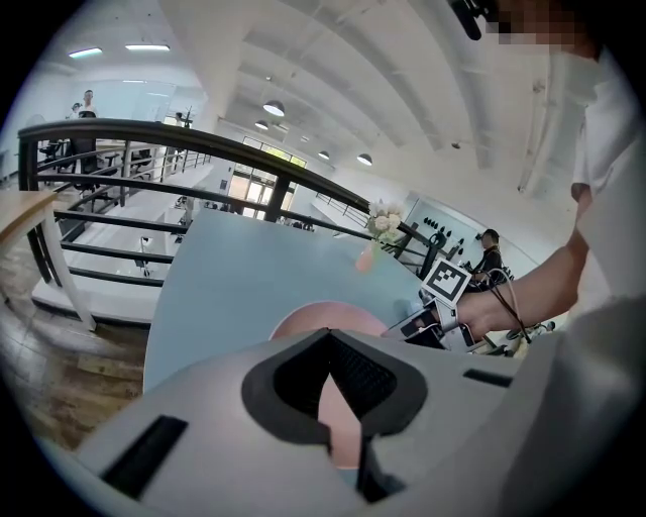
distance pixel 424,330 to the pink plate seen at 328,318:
0.18 meters.
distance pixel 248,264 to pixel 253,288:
0.08 meters.
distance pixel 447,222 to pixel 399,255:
4.89 meters.
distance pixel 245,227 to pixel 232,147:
0.32 meters.
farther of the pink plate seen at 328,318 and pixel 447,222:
Pixel 447,222.
